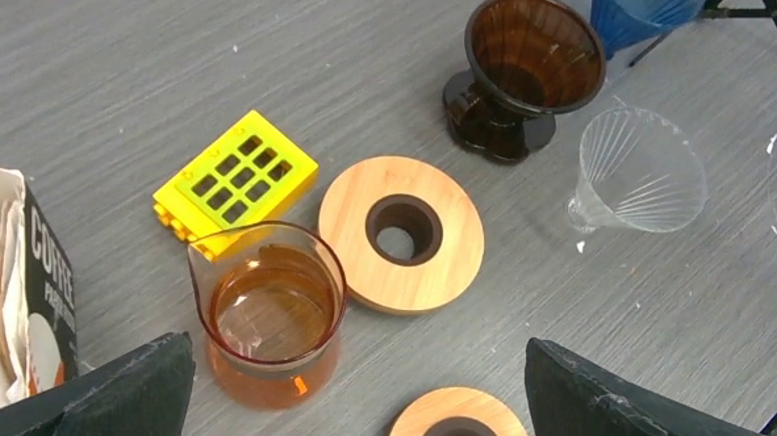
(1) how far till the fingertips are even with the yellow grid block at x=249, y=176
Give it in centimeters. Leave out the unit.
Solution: 22.8
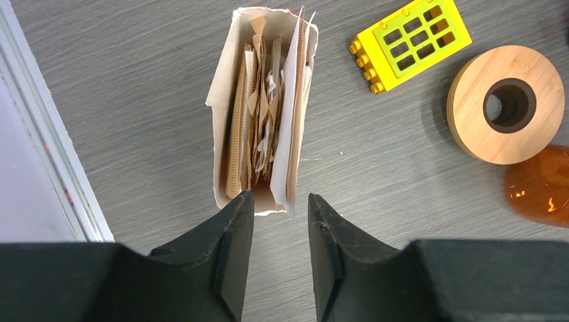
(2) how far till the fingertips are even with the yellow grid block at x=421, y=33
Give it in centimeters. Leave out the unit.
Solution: 19.9
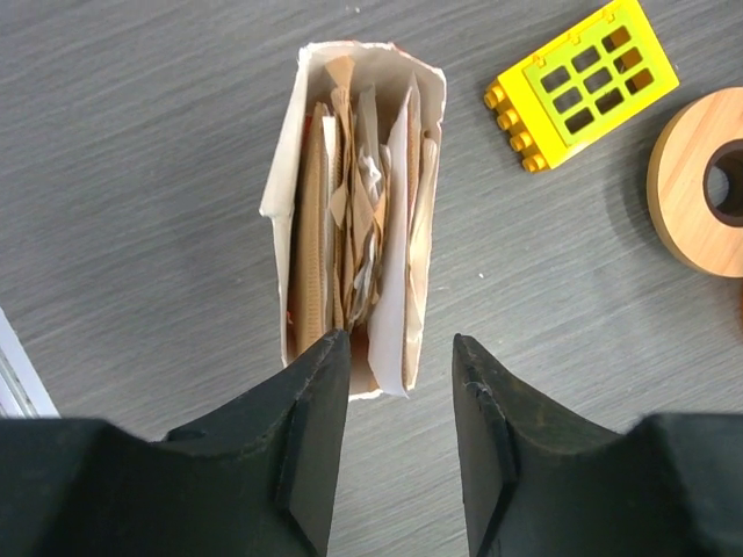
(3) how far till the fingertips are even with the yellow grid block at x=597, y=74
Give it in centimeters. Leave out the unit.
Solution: 20.6
